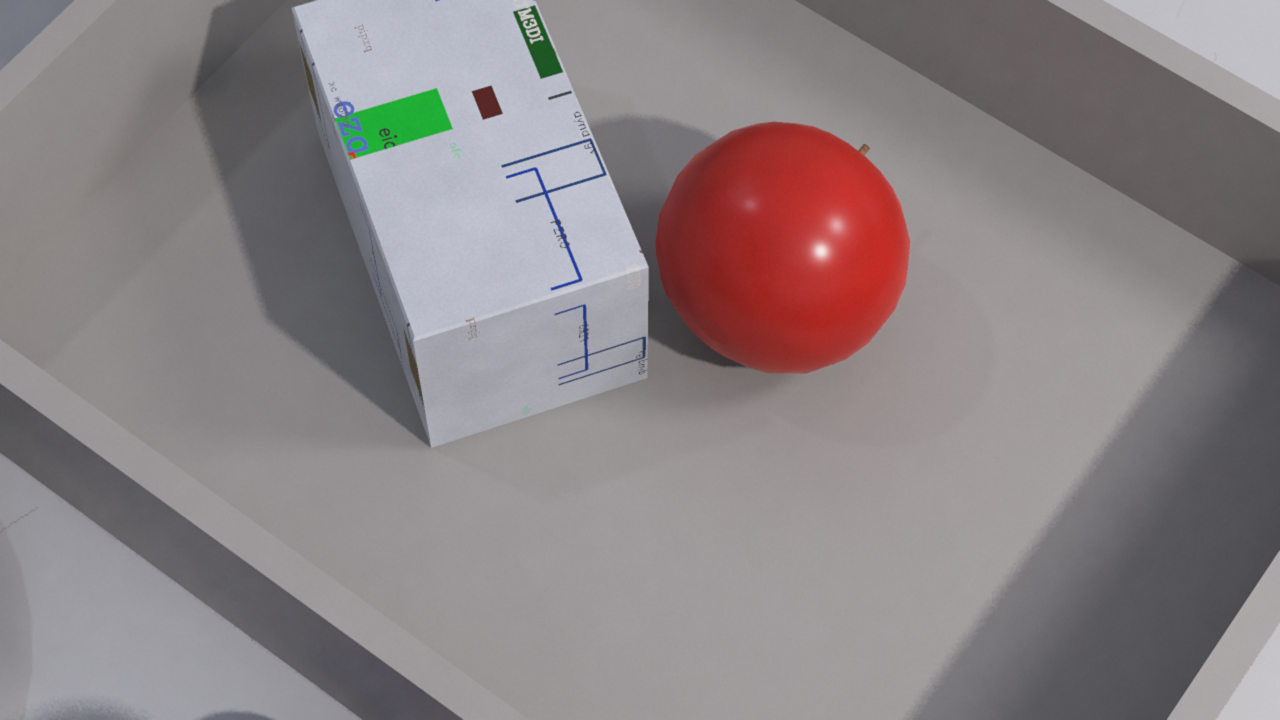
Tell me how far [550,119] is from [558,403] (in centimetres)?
9.1

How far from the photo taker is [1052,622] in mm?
714

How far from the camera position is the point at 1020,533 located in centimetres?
72.8

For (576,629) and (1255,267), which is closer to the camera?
(576,629)

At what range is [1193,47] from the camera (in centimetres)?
81.7

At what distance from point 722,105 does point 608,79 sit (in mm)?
40

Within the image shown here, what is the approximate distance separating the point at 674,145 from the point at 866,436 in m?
0.123

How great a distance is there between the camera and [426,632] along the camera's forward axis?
71.2 centimetres

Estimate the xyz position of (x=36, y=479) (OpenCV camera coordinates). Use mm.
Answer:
(-188, 37, 739)

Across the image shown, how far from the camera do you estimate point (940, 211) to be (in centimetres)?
78.2

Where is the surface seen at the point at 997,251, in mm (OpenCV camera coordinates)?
(117, -35, 775)

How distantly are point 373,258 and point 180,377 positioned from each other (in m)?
0.078

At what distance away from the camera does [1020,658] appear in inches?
27.91

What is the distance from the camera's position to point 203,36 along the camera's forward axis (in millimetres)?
788

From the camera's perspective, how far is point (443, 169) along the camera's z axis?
70.5 cm

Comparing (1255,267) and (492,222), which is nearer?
(492,222)
